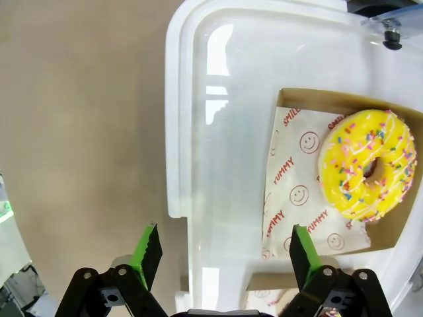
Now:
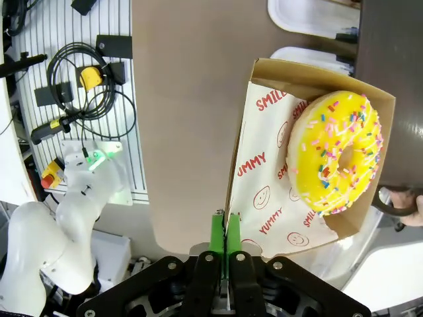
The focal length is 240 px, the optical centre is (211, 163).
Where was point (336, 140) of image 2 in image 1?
moved
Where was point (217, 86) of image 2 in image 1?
[84, 102]
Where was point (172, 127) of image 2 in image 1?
[35, 182]
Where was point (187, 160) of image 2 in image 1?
[66, 240]
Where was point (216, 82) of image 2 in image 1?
[81, 95]
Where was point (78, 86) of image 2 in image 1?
out of view
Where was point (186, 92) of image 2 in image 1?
[41, 118]
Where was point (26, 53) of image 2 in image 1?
out of view
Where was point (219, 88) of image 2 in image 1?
[87, 107]
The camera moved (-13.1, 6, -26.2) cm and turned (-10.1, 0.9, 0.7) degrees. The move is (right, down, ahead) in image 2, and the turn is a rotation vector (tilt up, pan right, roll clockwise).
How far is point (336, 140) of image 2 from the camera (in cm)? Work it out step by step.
Match in image 1: it moved, so can't triangulate
Estimated depth ≈ 13.6 cm
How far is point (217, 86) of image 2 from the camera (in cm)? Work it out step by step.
Match in image 1: (84, 102)
Lens distortion: too large to triangulate
Estimated depth ≈ 44.0 cm
